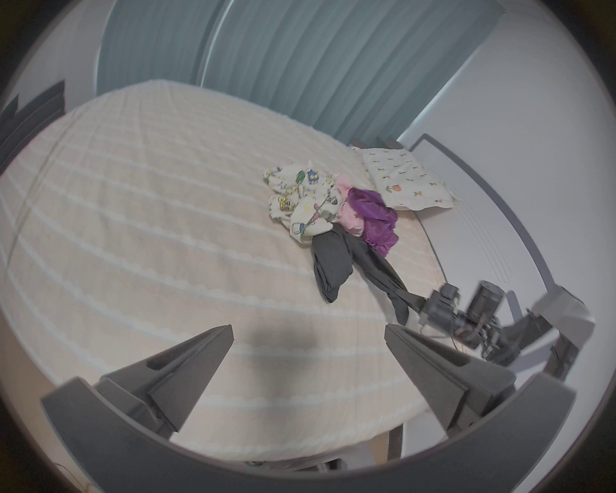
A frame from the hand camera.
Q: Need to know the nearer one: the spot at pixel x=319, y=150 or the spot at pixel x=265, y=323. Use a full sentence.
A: Between the spot at pixel x=265, y=323 and the spot at pixel x=319, y=150, the nearer to the camera turns out to be the spot at pixel x=265, y=323.
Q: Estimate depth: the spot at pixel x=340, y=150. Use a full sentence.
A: From the viewpoint of this photo, the spot at pixel x=340, y=150 is 964 mm away.
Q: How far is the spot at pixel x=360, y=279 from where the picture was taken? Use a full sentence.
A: The camera is separated from the spot at pixel x=360, y=279 by 404 mm.
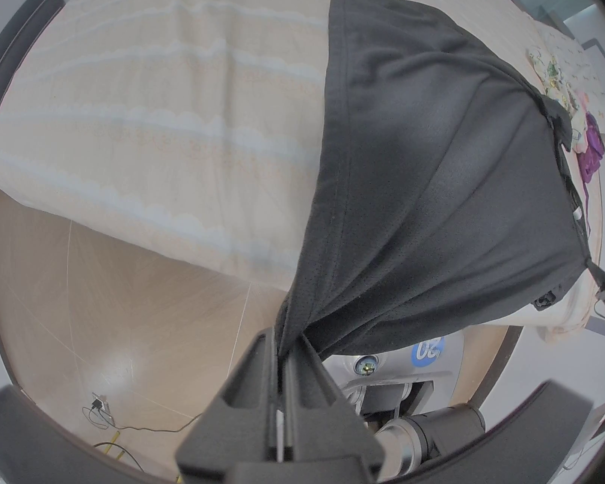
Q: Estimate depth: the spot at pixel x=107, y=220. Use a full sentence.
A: From the viewpoint of this photo, the spot at pixel x=107, y=220 is 127 mm away.
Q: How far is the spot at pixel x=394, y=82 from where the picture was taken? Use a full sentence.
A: The camera is separated from the spot at pixel x=394, y=82 by 125 mm.
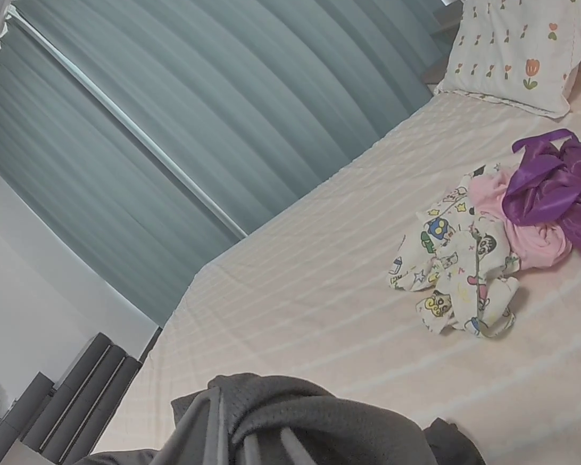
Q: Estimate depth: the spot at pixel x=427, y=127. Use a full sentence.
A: From the viewpoint of this photo, the spot at pixel x=427, y=127 is 960 mm away.
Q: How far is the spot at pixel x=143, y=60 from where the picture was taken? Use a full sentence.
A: The camera is separated from the spot at pixel x=143, y=60 by 1341 mm.
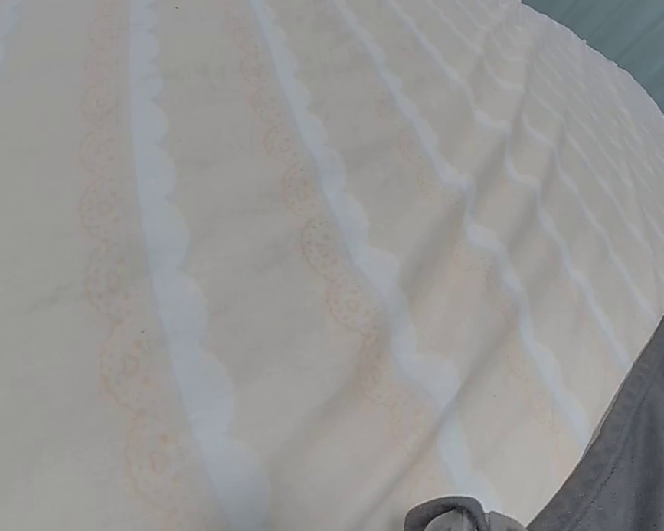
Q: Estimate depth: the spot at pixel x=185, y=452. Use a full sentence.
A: From the viewpoint of this photo, the spot at pixel x=185, y=452 is 109 mm away.
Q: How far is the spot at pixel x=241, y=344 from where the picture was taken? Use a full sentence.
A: The camera is separated from the spot at pixel x=241, y=344 by 133 mm.
